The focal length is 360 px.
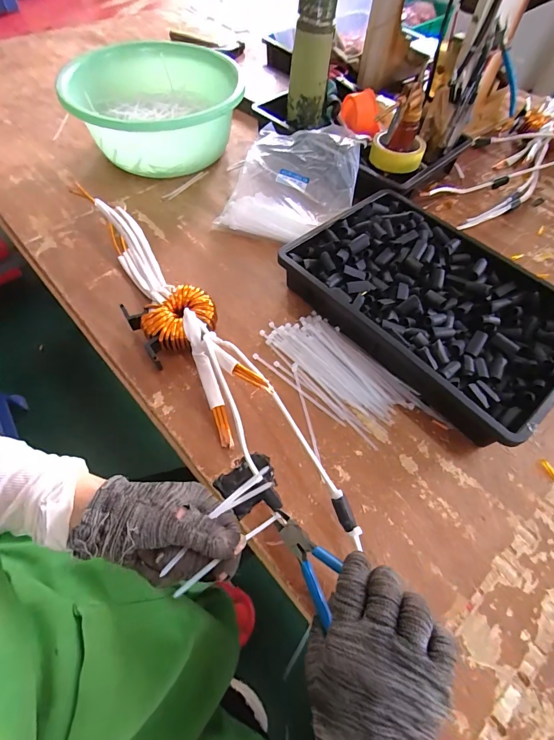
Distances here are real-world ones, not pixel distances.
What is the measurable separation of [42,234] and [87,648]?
57.3cm

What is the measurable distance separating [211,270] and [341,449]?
1.113 feet

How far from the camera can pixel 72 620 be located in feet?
1.125

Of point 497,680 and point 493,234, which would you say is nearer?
point 497,680

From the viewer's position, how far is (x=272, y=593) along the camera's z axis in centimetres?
96.8

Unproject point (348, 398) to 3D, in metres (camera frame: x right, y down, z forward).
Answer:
(0.089, 0.036, 0.444)

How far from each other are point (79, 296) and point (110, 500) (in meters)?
0.350

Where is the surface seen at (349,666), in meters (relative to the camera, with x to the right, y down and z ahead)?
(0.047, 0.192, 0.230)

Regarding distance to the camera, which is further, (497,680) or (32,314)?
(32,314)

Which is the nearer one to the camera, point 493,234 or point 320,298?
point 320,298

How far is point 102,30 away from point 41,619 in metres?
1.346

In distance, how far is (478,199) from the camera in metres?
0.680

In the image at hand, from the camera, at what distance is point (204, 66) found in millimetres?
696

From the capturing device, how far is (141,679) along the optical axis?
36.3 cm

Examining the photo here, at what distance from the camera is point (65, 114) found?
0.763 metres

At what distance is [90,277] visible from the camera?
53.0cm

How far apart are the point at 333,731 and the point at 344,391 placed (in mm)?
305

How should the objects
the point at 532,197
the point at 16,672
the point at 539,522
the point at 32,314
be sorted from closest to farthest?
the point at 16,672, the point at 539,522, the point at 532,197, the point at 32,314

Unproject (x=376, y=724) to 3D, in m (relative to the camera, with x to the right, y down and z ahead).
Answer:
(0.061, 0.218, 0.220)

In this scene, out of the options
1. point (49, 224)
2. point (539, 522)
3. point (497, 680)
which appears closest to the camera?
point (497, 680)

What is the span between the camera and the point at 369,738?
8.61 inches

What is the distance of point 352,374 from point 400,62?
2.902 ft

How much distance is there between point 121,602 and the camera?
0.391 m
